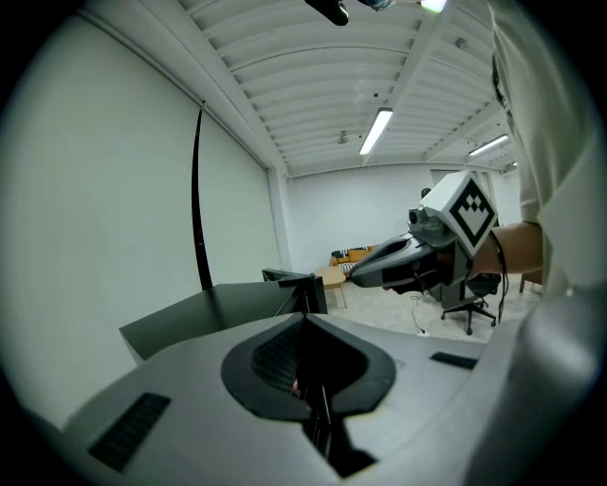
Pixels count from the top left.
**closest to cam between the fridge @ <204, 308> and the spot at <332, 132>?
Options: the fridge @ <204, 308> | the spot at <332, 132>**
the fridge @ <204, 308>

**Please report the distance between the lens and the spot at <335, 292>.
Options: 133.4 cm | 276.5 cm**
276.5 cm

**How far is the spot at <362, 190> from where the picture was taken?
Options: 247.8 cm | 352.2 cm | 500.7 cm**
352.2 cm

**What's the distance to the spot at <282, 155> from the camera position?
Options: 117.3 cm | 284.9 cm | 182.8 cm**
284.9 cm

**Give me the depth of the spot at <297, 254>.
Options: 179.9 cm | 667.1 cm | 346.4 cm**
346.4 cm

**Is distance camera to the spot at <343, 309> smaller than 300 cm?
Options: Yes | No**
Yes

